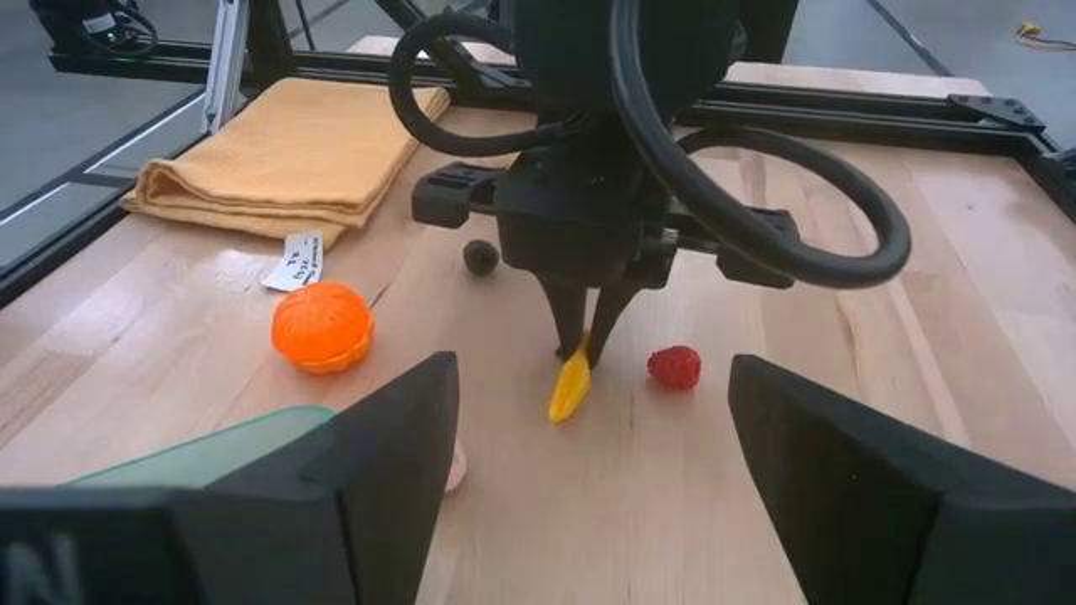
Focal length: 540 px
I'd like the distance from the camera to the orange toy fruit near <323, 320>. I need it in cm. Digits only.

28.7

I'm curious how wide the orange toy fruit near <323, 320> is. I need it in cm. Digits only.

5.1

